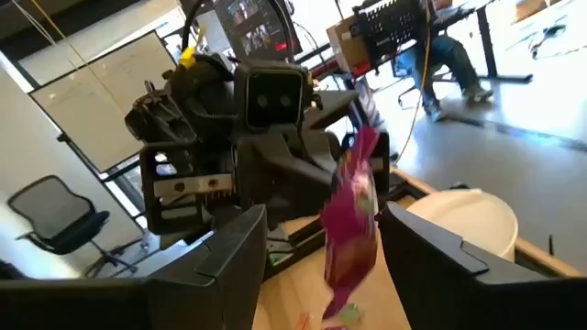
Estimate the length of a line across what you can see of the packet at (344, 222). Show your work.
Real size ≈ 1.9 cm
Opposite edges: (321, 222), (375, 222)
Size in the image = 375 - 321 = 54 px
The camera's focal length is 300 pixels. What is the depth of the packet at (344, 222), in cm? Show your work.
Depth = focal length * real size / size in the image = 300 * 1.9 / 54 = 10.6 cm
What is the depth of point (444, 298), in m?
0.067
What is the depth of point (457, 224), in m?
0.444
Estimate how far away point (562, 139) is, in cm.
187.7
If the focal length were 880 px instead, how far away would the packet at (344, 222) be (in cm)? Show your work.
Depth = focal length * real size / size in the image = 880 * 1.9 / 54 = 31.0 cm
